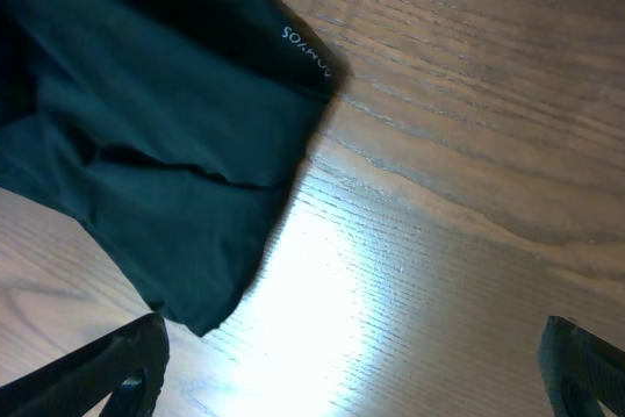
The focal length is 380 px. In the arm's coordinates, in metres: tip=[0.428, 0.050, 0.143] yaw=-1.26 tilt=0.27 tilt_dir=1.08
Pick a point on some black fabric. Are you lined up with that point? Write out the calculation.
Black fabric: at (158, 98)
Going straight down, the gripper lands at: (399, 208)
Offset right in the image: about -0.157 m
Offset up in the image: about 0.068 m
Image right, in the arm's axes = (cos(yaw), sin(yaw)) = (cos(-1.26), sin(-1.26)) = (0.306, -0.952)
Image up, in the arm's axes = (-sin(yaw), cos(yaw)) = (0.952, 0.306)
Move = offset right * image right + offset up * image up = -0.157 * (0.306, -0.952) + 0.068 * (0.952, 0.306) = (0.017, 0.170) m
Goal = tip + move = (0.428, 0.050) + (0.017, 0.170) = (0.445, 0.220) m
Length of the move = sqrt(0.017^2 + 0.170^2) = 0.171 m
Lined up (within 0.02 m)? 0.171 >= 0.02, so no
